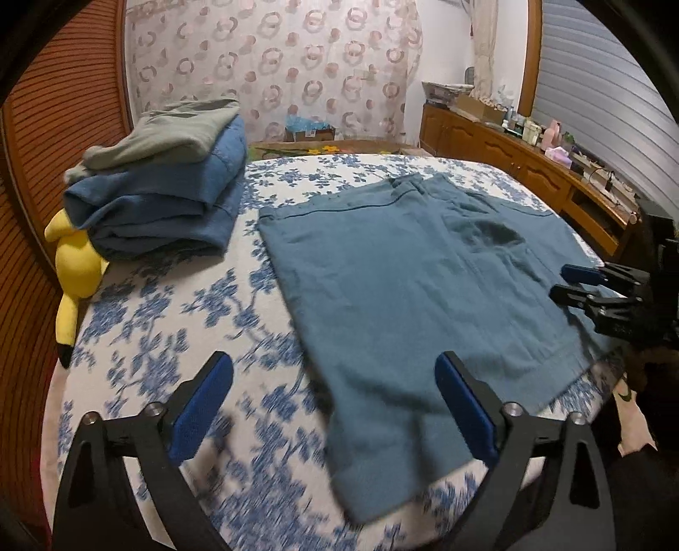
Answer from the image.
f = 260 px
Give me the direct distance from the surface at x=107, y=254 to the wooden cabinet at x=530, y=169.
66.7 inches

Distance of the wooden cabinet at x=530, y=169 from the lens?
41.2 inches

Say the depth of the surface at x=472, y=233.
9.4 inches

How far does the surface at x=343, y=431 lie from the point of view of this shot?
4.5 inches

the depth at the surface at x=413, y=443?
4.4 inches

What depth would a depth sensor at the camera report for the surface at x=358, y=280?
7.6 inches

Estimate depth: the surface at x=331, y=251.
8.5 inches

